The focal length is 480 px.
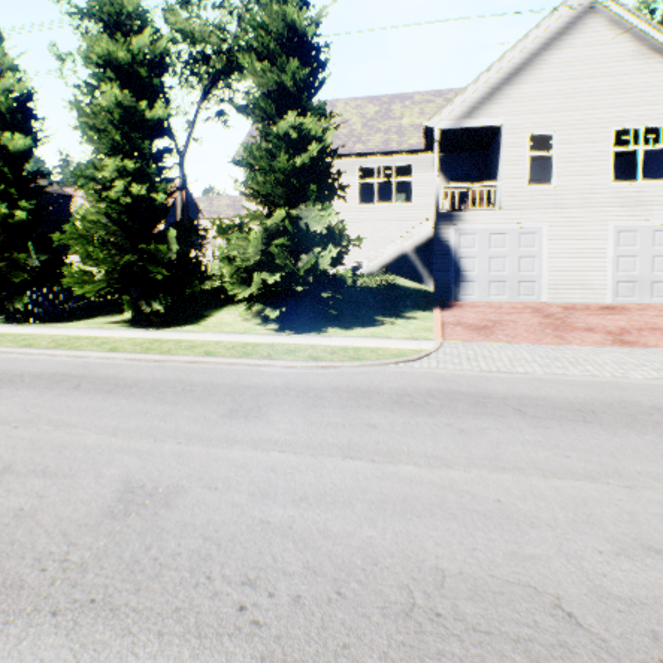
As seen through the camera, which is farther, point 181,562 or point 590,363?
point 590,363

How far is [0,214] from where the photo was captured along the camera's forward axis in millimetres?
16050

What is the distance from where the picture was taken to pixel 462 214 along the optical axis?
18424 mm

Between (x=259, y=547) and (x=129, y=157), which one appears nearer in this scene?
(x=259, y=547)

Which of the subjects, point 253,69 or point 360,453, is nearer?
point 360,453

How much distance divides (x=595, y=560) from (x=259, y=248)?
1188 cm

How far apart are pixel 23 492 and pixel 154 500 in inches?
59.1

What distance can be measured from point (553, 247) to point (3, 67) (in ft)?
70.2

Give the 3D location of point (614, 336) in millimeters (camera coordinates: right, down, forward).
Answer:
(7817, 58, 13696)

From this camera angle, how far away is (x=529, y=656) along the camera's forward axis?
3.34m

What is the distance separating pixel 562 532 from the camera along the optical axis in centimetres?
466

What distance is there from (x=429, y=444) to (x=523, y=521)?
184 cm

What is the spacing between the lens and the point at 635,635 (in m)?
3.52

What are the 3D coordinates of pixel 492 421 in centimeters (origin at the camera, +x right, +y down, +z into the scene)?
(236, 129, 737)

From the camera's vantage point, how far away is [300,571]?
13.4 feet

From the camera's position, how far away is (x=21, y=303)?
54.3 ft

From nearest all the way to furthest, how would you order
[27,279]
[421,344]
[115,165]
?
[421,344] → [115,165] → [27,279]

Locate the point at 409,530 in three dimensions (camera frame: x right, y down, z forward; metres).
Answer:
(0.71, 1.79, 4.65)

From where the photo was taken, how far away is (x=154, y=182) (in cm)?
1544

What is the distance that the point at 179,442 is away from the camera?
21.6 ft

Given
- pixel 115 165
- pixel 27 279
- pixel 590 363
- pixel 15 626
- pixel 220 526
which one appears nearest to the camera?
pixel 15 626

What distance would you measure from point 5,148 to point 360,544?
18909 mm

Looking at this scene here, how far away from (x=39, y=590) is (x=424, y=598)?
2.94m
